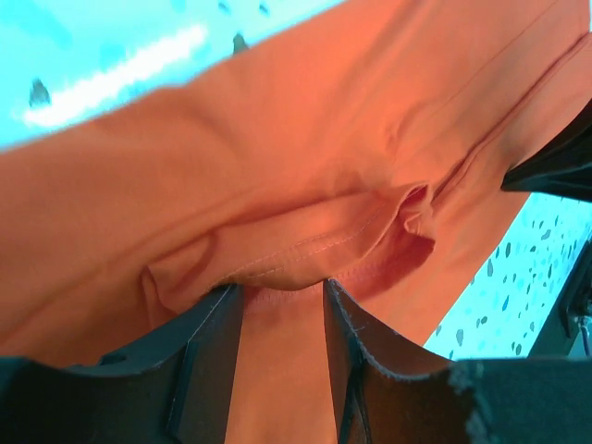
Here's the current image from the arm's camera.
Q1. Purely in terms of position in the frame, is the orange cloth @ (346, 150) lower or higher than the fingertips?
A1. higher

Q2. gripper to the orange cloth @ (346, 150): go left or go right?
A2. right

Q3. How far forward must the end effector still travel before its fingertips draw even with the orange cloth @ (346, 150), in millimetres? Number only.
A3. 79

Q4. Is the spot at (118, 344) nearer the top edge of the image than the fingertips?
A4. no

